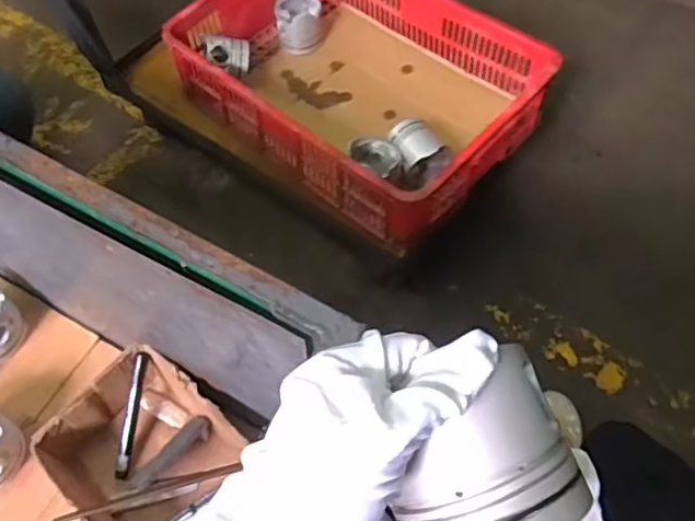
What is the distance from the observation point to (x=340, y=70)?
1.280 metres

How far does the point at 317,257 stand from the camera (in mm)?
1210

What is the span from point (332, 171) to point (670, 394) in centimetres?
70.2

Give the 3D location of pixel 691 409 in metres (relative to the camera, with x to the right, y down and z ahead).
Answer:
(0.585, 0.255, 1.124)

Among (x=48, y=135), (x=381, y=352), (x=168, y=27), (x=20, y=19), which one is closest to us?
(x=381, y=352)

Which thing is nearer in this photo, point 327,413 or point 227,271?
point 327,413

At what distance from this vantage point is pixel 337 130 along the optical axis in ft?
4.099

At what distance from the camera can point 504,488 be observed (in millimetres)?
288

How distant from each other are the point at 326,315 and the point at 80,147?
43.42 inches

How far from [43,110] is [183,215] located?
0.508 m

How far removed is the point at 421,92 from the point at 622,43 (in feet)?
2.055

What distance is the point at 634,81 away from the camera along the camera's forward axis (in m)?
1.538

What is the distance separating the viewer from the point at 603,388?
1.147m

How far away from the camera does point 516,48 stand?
1.148m

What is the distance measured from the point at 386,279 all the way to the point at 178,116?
1.683ft

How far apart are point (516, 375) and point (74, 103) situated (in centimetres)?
140.8

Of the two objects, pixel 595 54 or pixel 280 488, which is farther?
pixel 595 54

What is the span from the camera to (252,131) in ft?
3.925

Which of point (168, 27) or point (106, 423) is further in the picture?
point (168, 27)

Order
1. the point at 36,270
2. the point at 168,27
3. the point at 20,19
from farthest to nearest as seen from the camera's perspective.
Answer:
the point at 20,19 > the point at 168,27 > the point at 36,270

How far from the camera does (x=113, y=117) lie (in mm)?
1422

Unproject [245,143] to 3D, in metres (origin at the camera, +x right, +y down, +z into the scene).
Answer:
(-0.193, -0.219, 1.224)

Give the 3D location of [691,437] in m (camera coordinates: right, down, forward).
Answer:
(0.576, 0.297, 1.106)
